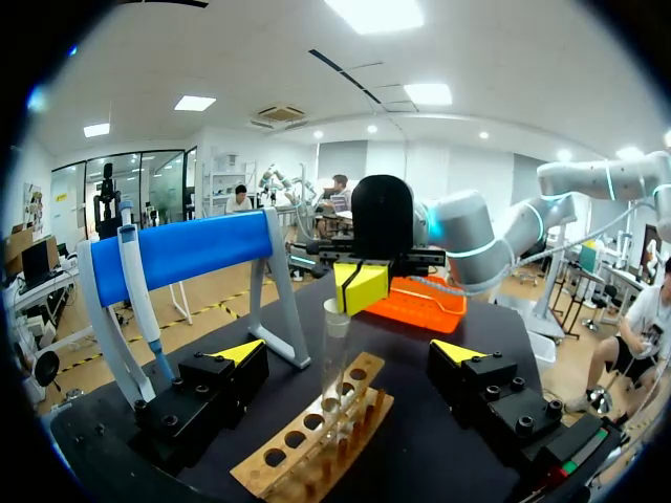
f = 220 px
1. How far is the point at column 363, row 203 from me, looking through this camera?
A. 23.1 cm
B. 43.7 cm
A
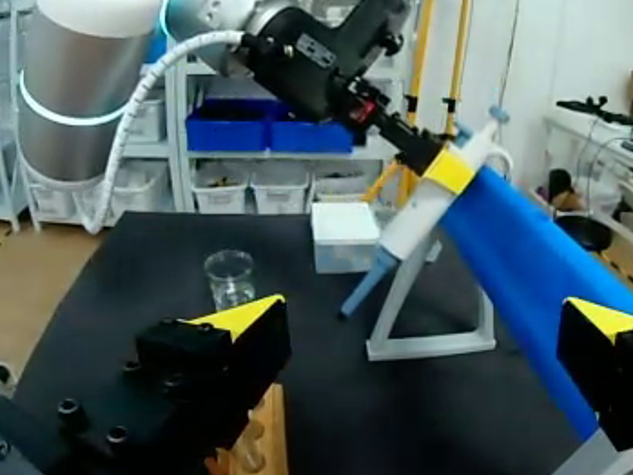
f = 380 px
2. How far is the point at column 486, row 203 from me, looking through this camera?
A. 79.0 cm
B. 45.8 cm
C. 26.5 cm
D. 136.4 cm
C
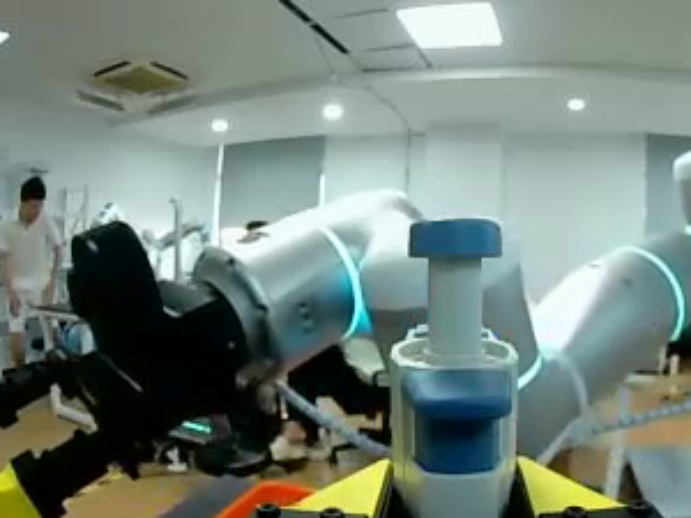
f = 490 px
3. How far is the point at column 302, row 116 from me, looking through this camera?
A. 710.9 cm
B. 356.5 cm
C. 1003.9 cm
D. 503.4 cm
D
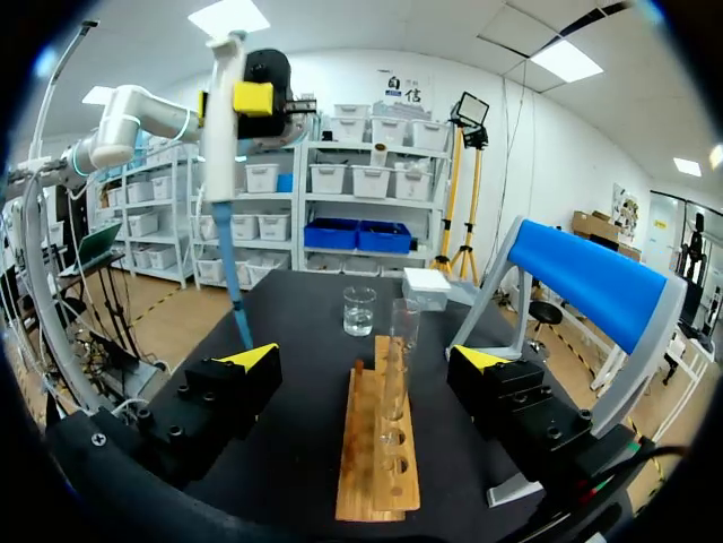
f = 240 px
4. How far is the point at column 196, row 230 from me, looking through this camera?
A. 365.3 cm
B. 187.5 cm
B
